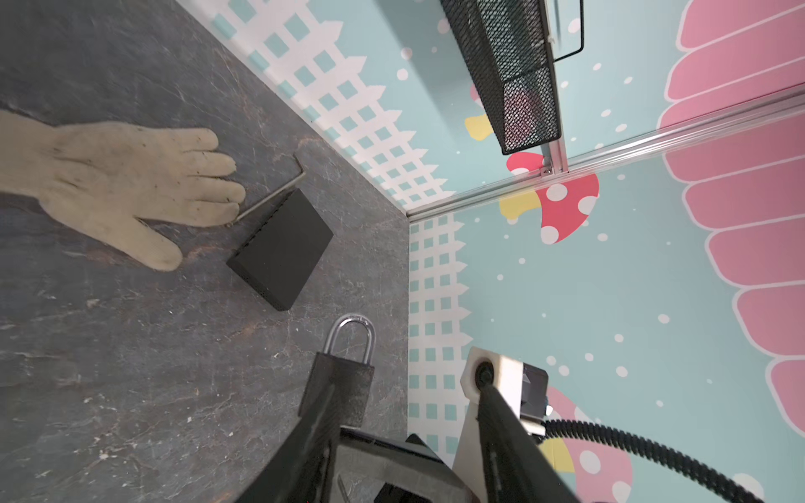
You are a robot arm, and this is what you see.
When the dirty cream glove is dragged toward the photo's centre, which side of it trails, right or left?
Left.

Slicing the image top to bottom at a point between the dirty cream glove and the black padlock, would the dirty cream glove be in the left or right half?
Left.

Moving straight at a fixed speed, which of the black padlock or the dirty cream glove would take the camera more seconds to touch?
The dirty cream glove.

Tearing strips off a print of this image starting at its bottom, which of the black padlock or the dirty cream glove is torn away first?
The black padlock.

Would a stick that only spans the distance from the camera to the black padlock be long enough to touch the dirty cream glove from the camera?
No.

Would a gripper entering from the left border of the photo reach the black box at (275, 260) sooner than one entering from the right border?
Yes.

